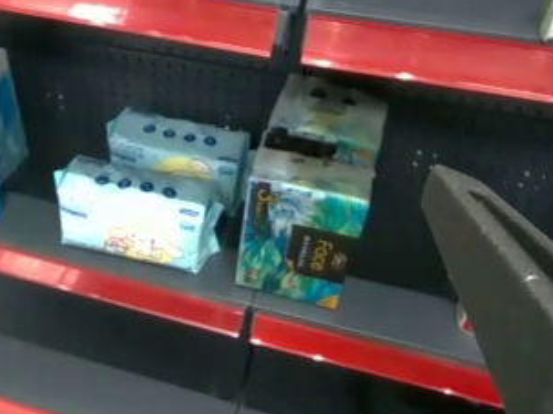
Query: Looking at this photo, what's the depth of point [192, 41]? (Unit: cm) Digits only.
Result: 51.7
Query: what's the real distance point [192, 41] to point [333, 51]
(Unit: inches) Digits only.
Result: 4.7
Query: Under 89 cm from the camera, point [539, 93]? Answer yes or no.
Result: Yes
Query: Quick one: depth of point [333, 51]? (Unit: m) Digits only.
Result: 0.509
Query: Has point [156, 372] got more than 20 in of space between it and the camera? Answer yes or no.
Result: Yes
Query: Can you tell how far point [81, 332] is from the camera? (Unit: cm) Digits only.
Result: 110.3
